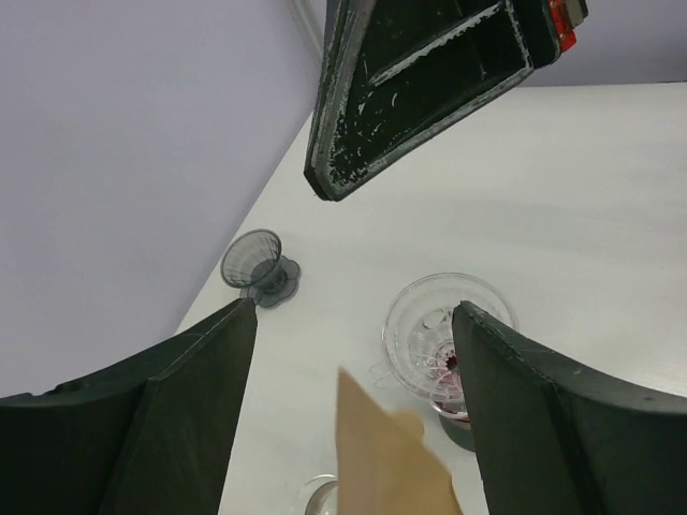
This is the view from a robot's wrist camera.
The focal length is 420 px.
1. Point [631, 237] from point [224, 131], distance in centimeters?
66 cm
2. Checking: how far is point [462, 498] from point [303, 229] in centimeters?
48 cm
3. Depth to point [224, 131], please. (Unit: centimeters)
76 cm.
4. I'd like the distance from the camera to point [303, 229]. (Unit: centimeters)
The camera is 75 cm from point [303, 229].
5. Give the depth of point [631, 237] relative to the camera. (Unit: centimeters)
53 cm.
